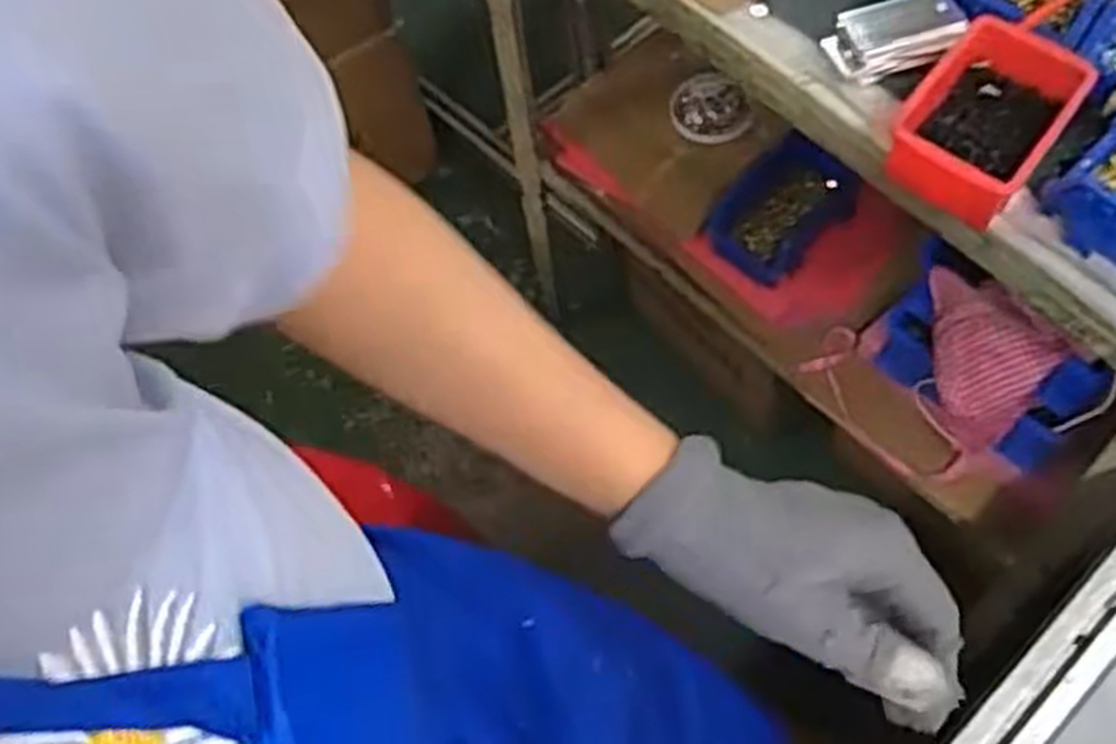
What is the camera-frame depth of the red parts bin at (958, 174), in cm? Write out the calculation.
Edges: (1041, 34), (925, 203)
Actual size across the view ~ 14.8 cm
Apparent size = sqrt((1041 - 925)**2 + (203 - 34)**2) = 205 px
Focal length ~ 1040 px
Distance from the camera = focal length * actual size / apparent size = 1040 * 14.8 / 205 = 75.1 cm
